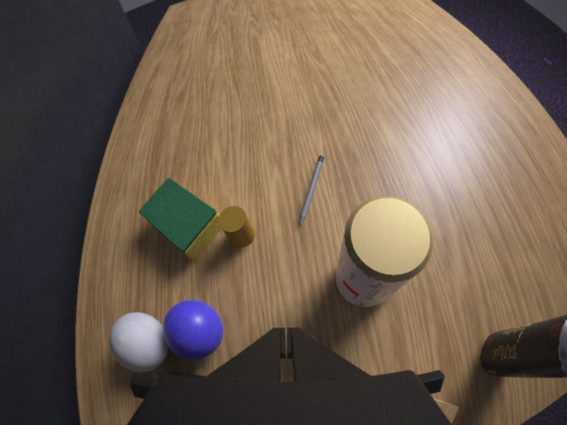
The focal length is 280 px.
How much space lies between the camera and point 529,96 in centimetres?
40.0

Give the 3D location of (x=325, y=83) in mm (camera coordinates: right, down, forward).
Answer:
(73, -224, 448)

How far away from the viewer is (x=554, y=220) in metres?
0.279

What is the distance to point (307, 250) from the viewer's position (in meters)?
0.314

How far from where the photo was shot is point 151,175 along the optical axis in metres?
0.398

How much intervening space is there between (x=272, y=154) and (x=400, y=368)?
0.313 meters

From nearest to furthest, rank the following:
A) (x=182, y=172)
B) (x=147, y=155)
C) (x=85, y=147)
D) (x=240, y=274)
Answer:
1. (x=240, y=274)
2. (x=182, y=172)
3. (x=147, y=155)
4. (x=85, y=147)

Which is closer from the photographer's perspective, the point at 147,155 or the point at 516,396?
the point at 516,396

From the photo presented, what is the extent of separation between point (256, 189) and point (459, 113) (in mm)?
360

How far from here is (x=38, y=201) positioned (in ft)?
1.416

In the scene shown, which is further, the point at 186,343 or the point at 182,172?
the point at 182,172

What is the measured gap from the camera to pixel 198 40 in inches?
23.70

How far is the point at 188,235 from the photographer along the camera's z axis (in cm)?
29.8

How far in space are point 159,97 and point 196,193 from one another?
0.901ft

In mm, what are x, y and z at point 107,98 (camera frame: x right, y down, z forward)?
(-568, -367, 727)

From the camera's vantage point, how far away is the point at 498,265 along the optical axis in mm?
270

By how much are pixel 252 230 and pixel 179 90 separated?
36.1 cm
